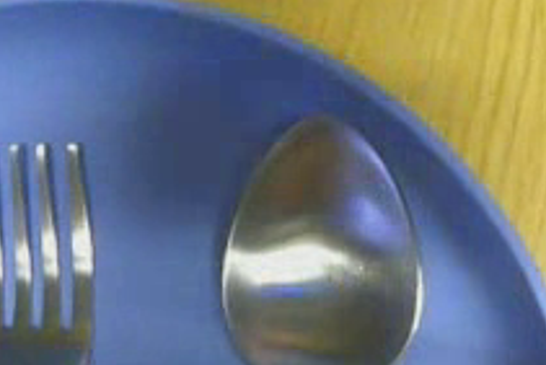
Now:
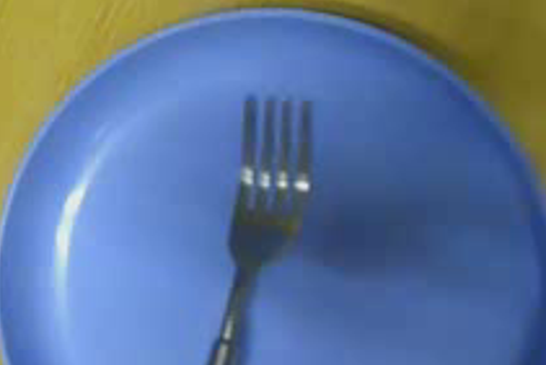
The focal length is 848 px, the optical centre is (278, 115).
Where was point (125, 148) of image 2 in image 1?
out of view
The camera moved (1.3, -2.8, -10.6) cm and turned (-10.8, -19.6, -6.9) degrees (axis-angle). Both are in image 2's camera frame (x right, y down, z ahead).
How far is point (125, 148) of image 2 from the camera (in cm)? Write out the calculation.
Match in image 1: out of view, so can't triangulate
Estimated depth ≈ 31.2 cm
